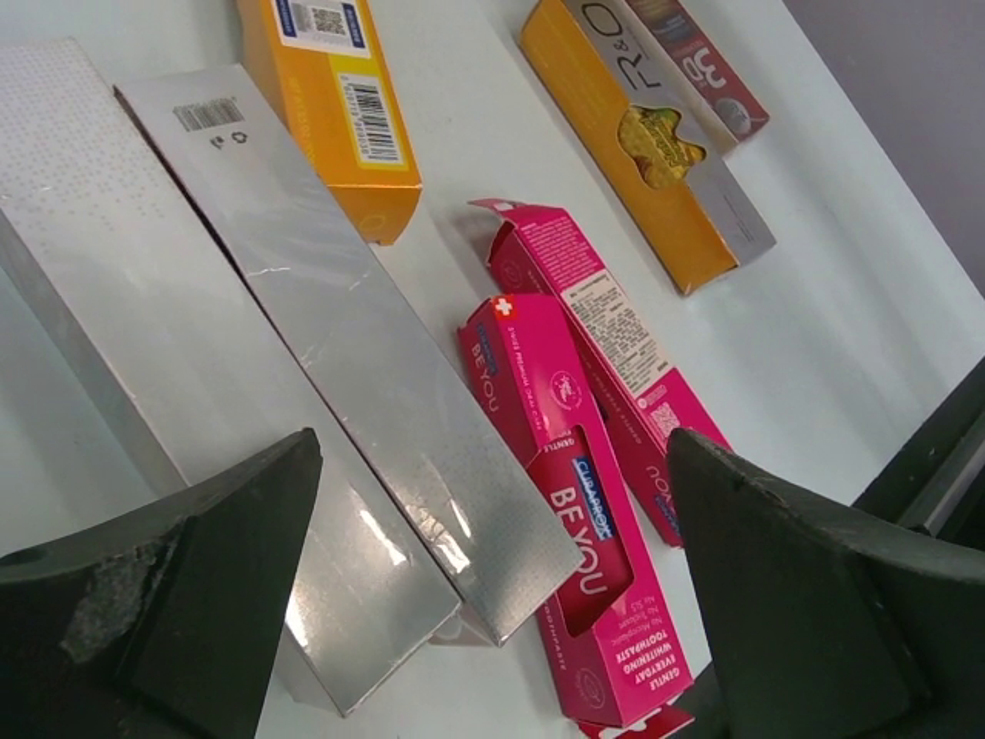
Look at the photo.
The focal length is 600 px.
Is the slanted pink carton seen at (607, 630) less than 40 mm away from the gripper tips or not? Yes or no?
No.
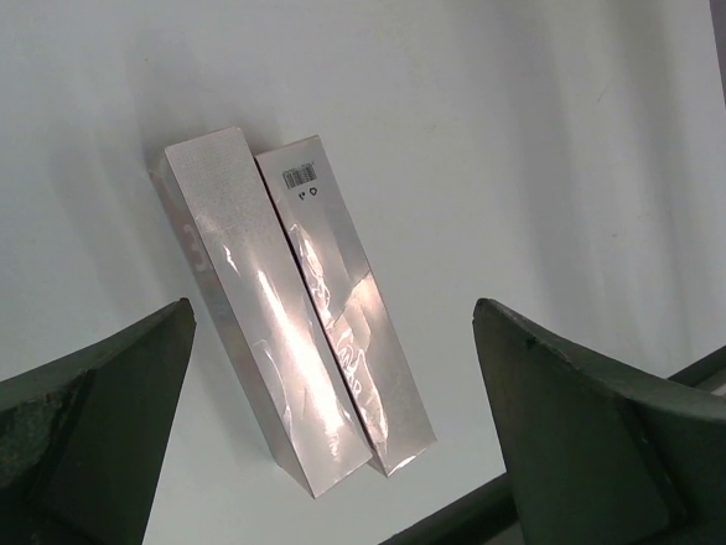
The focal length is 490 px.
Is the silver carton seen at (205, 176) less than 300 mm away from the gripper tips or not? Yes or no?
Yes.
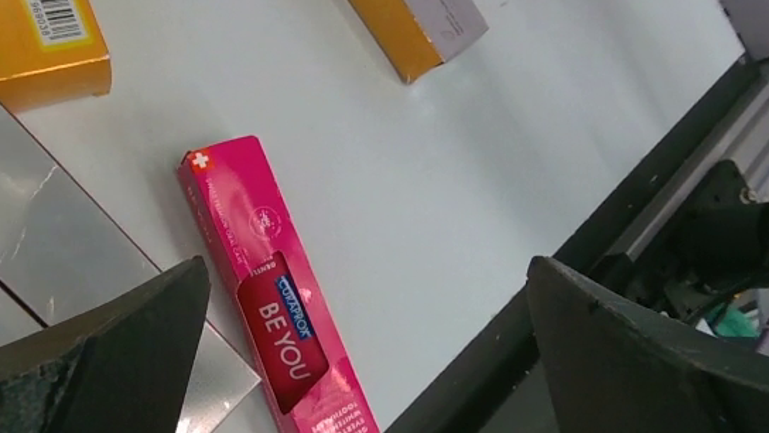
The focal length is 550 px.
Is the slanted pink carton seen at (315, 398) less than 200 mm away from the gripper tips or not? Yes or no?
Yes.
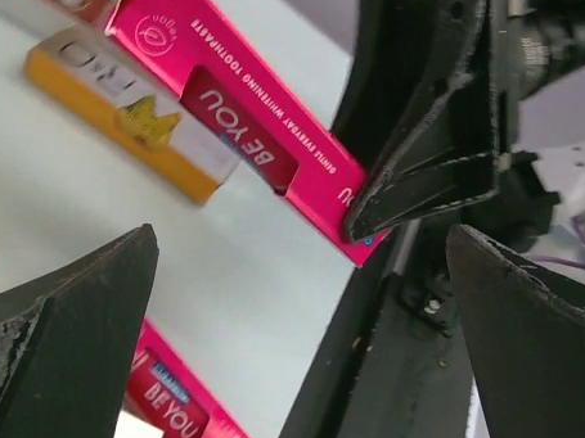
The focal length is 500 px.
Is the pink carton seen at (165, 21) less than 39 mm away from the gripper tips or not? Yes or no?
No.
